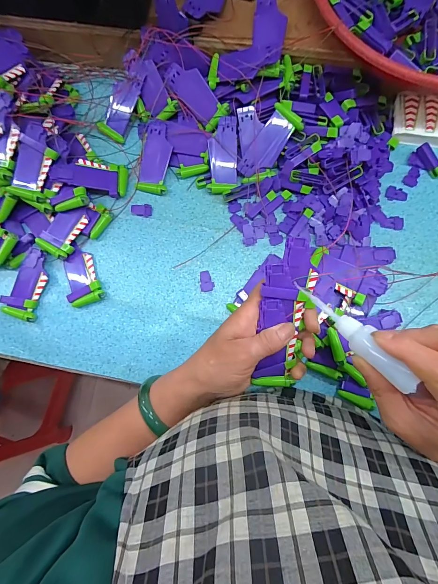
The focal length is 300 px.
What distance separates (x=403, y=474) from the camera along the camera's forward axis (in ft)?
0.68

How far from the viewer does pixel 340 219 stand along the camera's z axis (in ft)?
1.19

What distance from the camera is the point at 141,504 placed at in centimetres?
18.4

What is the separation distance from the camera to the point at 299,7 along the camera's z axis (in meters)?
0.35

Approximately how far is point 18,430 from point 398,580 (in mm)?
1378

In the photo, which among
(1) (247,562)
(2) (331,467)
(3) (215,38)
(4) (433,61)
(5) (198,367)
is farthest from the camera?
(3) (215,38)

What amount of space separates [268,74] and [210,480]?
1.326ft

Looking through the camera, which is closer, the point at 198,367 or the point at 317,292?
the point at 198,367

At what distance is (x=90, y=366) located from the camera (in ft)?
1.22

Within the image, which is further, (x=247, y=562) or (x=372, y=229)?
(x=372, y=229)

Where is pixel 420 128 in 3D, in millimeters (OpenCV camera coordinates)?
(248, -201, 363)

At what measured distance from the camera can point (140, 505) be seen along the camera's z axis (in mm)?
184

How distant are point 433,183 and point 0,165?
53.3 cm

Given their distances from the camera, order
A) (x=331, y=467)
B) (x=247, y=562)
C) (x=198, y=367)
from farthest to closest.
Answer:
(x=198, y=367)
(x=331, y=467)
(x=247, y=562)

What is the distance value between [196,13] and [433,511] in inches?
19.87

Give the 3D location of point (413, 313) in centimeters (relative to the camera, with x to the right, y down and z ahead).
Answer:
(23.4, 2.6, 35.5)

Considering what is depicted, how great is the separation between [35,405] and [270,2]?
54.49 inches

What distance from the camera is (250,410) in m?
0.24

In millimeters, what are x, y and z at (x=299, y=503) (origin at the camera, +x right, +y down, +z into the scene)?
(44, 114, 159)

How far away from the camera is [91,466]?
0.957 ft

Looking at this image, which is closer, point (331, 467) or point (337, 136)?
point (331, 467)

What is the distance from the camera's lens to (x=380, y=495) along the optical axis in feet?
0.63

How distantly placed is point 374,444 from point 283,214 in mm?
267
